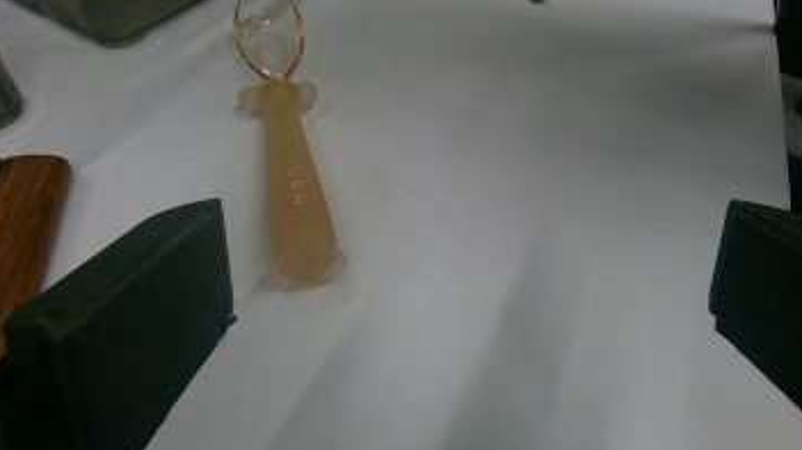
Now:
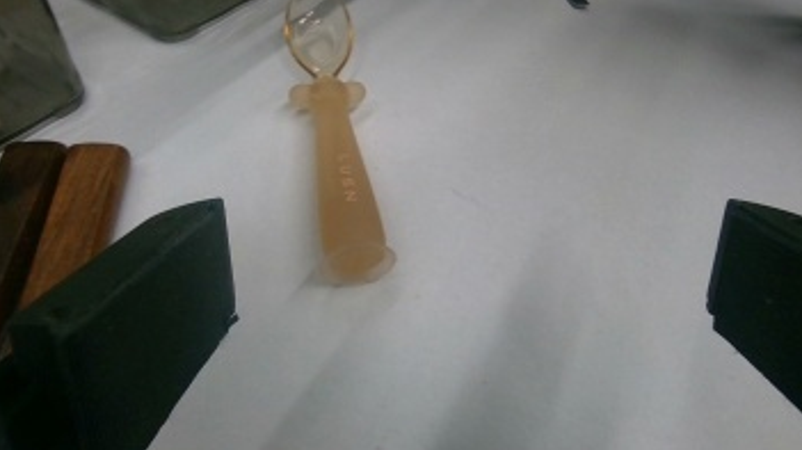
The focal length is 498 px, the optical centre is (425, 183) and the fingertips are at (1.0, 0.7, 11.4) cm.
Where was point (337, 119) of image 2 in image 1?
[287, 121]
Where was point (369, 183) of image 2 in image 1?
[319, 185]
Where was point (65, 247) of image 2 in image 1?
out of view
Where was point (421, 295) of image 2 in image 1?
[376, 296]
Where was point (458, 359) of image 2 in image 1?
[414, 358]
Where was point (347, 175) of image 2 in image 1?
[296, 178]
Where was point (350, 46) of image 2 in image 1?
[302, 47]
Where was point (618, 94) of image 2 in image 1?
[576, 90]
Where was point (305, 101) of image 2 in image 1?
[254, 104]
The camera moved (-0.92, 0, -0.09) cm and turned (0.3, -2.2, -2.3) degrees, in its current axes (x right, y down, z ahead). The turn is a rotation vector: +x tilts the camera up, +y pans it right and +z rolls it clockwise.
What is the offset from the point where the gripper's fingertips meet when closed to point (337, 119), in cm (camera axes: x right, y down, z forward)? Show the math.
Match in image 1: (287, 121)
Lens distortion: small
With the camera's turn undone = (287, 121) rotated by (-0.3, 2.2, 2.3) degrees = (310, 119)
Shift in x = 310 - 337 = -27 px
Pixels from centre = 310 - 425 = -115 px
Depth = (focal length · move right - pixels from centre · move ahead) / shift = (498 · (-0.92) - (-115) · (-0.09)) / (-27) = (-458.16 - 10.35) / (-27) = -468.51 / (-27) = 17.4 cm
Right of the camera = (x - centre x) · depth / focal length = (337 - 425) · 17.4 / 498 = -3.1 cm
Down from the camera = (y - centre y) · depth / focal length = (119 - 183) · 17.4 / 498 = -2.2 cm
Offset = (right, down, depth) - fingertips = (-3.1, -2.2, 17.4) - (1.0, 0.7, 11.4) = (-4.1, -2.9, 6.0) cm
Between the fingers? no
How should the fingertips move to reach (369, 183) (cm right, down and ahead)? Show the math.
Match in image 1: (319, 185)
Lens distortion: small
With the camera's turn undone = (319, 185) rotated by (-0.3, 2.2, 2.3) degrees = (339, 184)
Shift in x = 339 - 369 = -30 px
Pixels from centre = 339 - 425 = -86 px
Depth = (focal length · move right - pixels from centre · move ahead) / shift = (498 · (-0.92) - (-86) · (-0.09)) / (-30) = (-458.16 - 7.74) / (-30) = -465.9 / (-30) = 15.5 cm
Right of the camera = (x - centre x) · depth / focal length = (369 - 425) · 15.5 / 498 = -1.7 cm
Down from the camera = (y - centre y) · depth / focal length = (183 - 183) · 15.5 / 498 = 0.0 cm
Offset = (right, down, depth) - fingertips = (-1.7, 0.0, 15.5) - (1.0, 0.7, 11.4) = (-2.7, -0.7, 4.1) cm
Between the fingers? no
